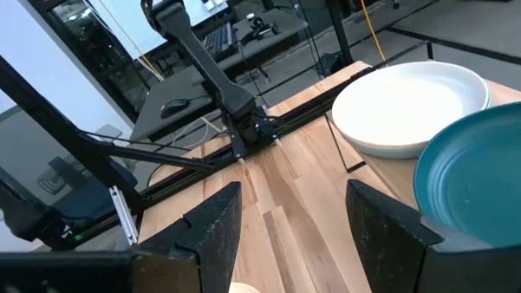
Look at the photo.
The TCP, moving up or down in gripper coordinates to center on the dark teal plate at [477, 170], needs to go 6.6 centimetres down.
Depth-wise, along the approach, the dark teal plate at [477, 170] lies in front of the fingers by 15.6 centimetres.
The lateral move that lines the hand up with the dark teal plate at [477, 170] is 19.9 centimetres right.
